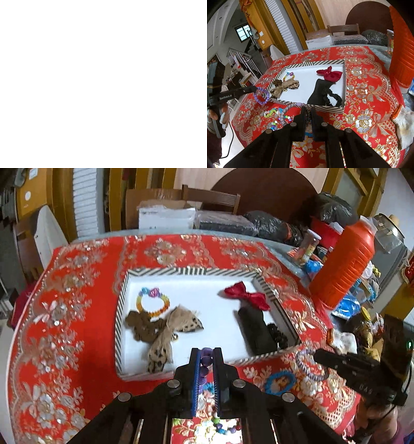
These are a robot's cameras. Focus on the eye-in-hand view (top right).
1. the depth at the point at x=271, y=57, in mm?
1216 millimeters
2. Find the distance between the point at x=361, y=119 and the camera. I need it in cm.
15.4 centimeters
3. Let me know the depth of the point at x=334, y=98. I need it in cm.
22.3 centimeters
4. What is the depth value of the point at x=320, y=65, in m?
0.354 meters
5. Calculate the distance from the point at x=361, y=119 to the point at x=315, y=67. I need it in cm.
29.9 centimeters
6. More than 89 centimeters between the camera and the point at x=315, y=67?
Nope
